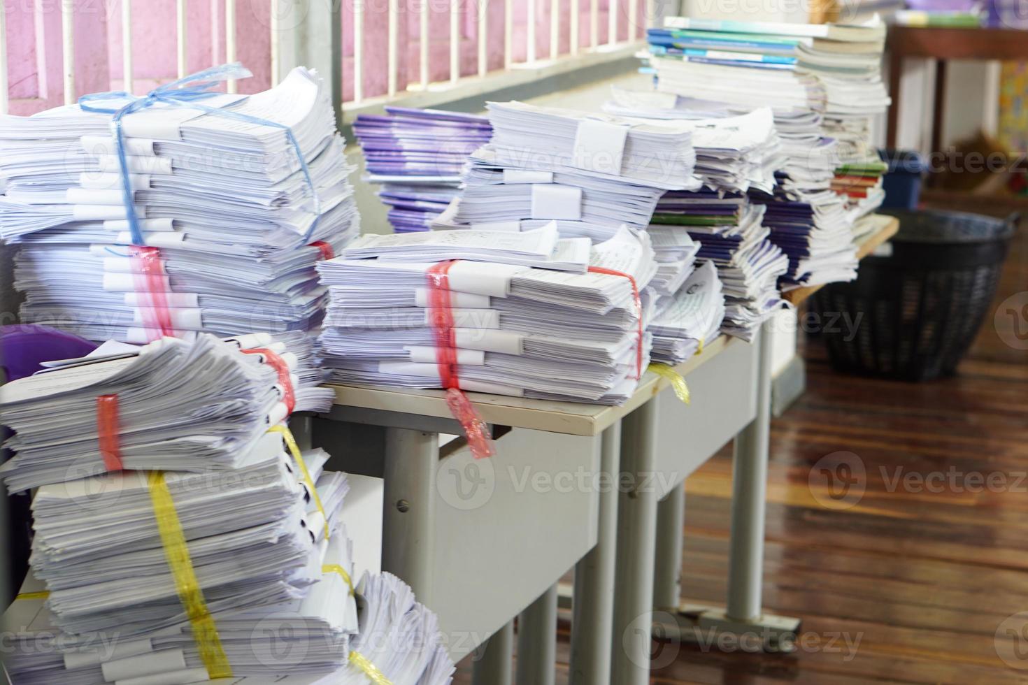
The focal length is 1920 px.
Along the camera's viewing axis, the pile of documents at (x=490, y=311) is 1.62 m out.
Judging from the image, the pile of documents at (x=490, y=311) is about 0.27 m long.
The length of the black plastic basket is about 0.49 m.
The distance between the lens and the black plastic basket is 3.93 m.
